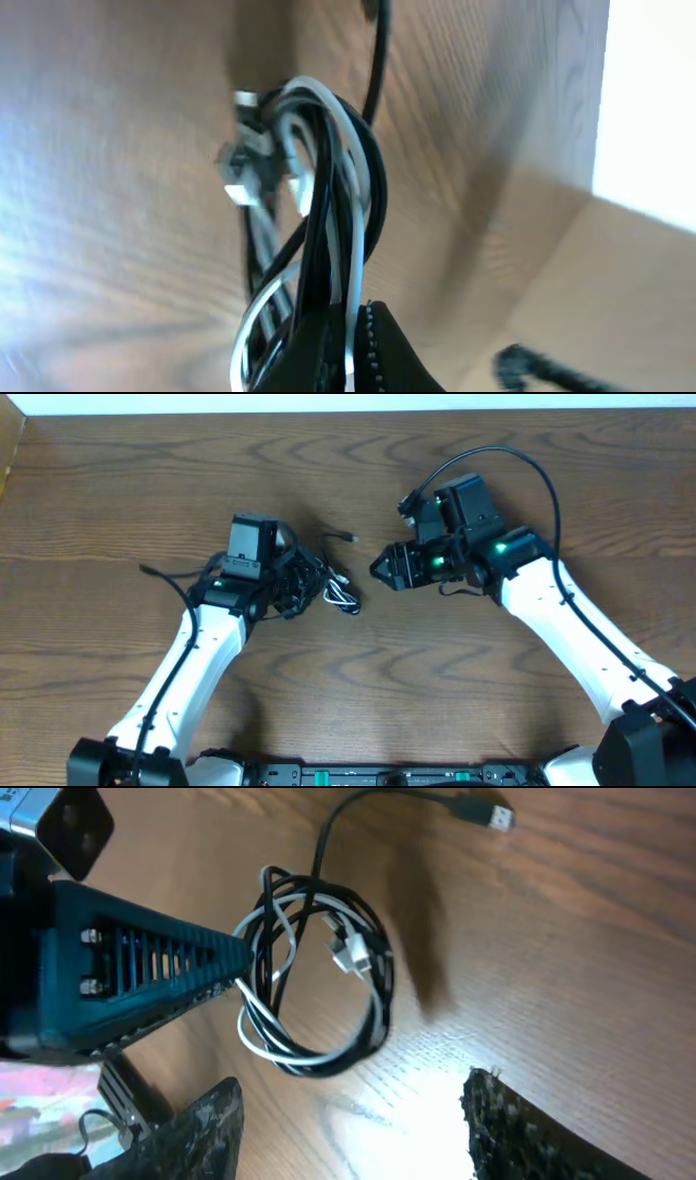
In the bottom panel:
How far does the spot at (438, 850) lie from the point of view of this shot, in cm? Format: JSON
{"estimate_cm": 25.3}
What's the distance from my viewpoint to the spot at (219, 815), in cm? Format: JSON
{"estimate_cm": 39.7}
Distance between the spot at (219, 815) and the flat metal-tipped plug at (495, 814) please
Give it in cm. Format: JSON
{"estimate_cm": 30.2}
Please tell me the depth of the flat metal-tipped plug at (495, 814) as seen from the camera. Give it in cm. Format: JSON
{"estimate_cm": 23.0}
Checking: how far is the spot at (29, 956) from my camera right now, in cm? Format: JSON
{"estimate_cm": 12.5}
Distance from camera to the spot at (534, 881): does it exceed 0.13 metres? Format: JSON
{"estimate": true}
